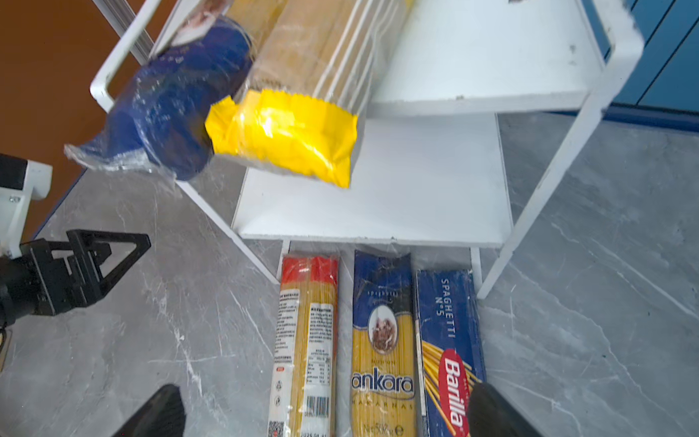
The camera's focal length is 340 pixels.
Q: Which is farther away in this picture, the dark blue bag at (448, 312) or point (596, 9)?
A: The dark blue bag at (448, 312).
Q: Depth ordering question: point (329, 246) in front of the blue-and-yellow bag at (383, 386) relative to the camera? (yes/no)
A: No.
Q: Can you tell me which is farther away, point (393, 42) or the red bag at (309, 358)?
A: The red bag at (309, 358).
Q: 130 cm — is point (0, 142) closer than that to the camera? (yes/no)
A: Yes.
